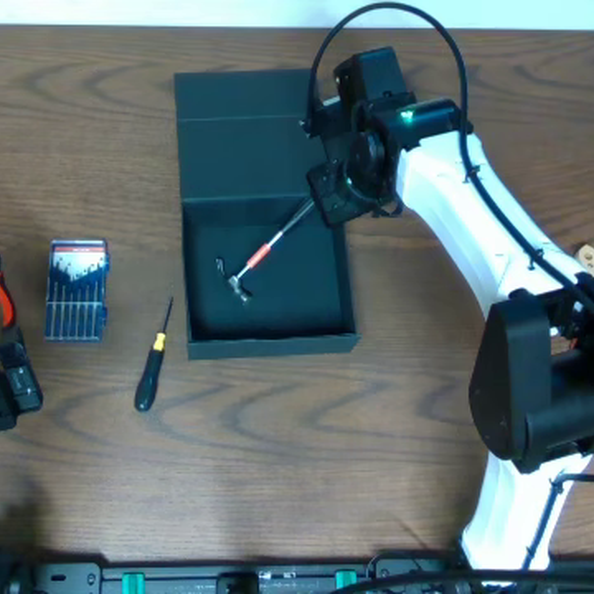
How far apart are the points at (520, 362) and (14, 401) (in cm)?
40.3
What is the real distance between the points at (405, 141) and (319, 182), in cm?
19.5
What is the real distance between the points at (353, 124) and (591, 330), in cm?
30.2
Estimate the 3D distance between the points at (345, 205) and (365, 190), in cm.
5.7
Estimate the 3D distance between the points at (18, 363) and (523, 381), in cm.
39.1
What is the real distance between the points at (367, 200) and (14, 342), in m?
0.384
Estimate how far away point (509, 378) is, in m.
0.494
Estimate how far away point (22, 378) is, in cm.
63.0
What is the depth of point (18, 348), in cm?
62.3
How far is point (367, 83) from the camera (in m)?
0.691
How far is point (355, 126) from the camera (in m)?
0.732
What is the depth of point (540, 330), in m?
0.482
